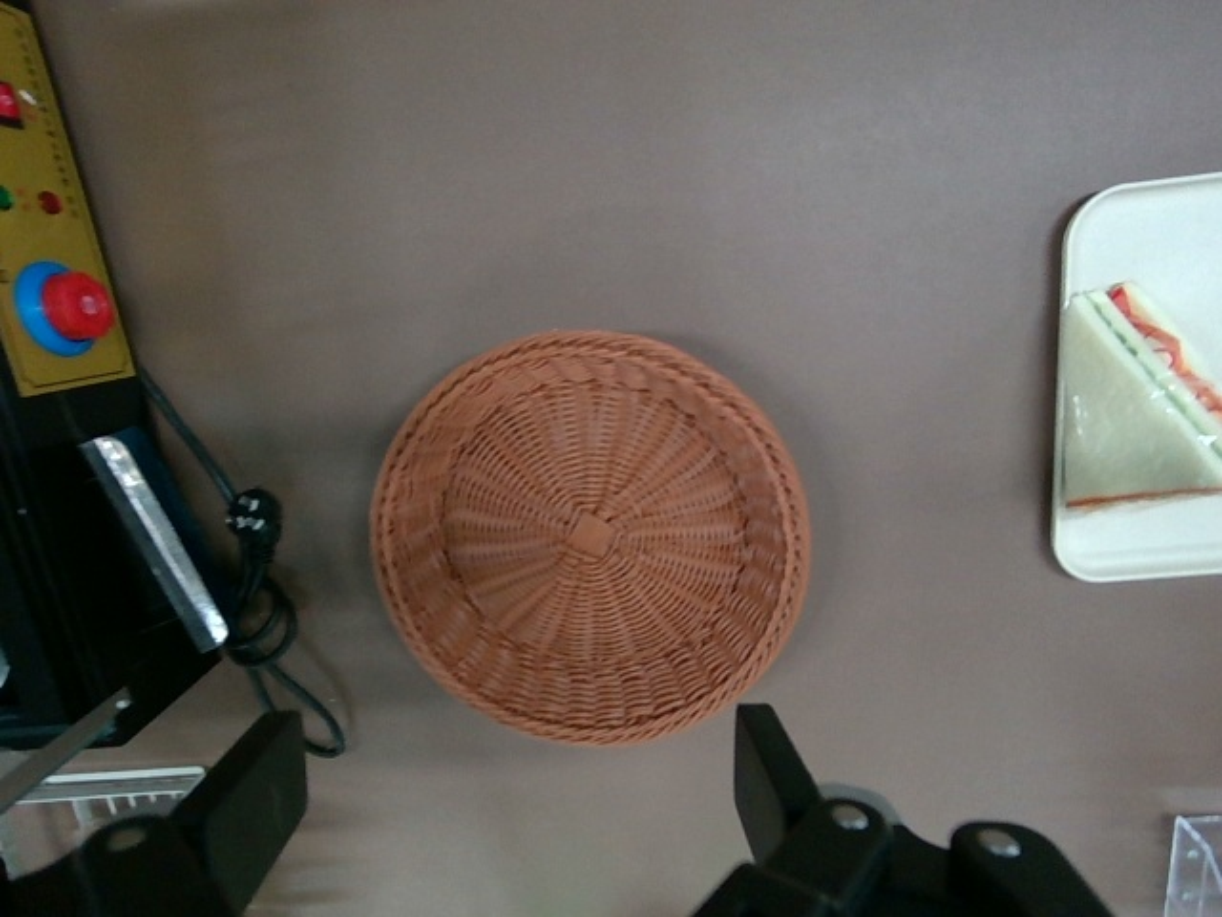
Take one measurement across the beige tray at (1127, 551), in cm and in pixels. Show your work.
Physical size: about 26.8 cm
Opposite edges: (1136, 182), (1136, 579)
Size in the image = 579 - 182 = 397 px
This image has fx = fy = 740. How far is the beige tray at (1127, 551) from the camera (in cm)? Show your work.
Distance from the camera = focal length * physical size / size in the image = 740 * 26.8 / 397 = 50.0 cm
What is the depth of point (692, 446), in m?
0.507
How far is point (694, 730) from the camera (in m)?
0.584
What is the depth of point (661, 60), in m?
0.461
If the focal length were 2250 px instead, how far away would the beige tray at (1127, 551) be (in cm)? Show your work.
Distance from the camera = focal length * physical size / size in the image = 2250 * 26.8 / 397 = 151.9 cm
